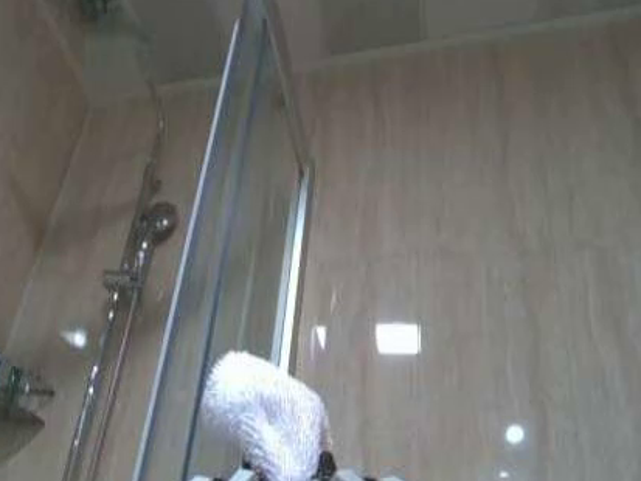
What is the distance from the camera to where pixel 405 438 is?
1.058 meters

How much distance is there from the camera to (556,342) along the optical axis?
3.618 ft

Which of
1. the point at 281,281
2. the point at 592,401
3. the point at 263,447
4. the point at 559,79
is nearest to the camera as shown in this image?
the point at 263,447

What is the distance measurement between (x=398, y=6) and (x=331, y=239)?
557 mm

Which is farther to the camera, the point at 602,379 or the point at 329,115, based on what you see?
the point at 329,115

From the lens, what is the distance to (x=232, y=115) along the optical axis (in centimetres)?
101.6

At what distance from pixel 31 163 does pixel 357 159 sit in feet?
3.269

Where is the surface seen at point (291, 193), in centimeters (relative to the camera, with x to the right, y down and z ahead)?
(-8.4, -9.3, 136.2)

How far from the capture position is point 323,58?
1614 mm

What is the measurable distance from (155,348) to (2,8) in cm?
89.2

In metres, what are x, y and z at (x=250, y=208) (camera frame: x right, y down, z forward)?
(-0.148, -0.049, 1.046)

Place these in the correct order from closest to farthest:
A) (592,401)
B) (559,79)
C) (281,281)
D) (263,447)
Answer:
(263,447)
(592,401)
(281,281)
(559,79)

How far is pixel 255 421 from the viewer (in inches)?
7.58

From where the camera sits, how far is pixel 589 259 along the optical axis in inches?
46.27

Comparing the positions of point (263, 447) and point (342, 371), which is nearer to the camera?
point (263, 447)

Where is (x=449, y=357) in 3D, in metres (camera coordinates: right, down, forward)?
(0.275, 0.193, 1.124)

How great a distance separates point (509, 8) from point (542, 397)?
840 millimetres

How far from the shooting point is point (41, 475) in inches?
45.33

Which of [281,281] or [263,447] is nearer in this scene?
[263,447]

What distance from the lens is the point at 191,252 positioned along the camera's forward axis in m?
0.804

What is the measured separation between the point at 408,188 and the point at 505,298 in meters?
0.329

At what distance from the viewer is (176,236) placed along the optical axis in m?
1.411

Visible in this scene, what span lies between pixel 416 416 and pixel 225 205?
0.522 meters
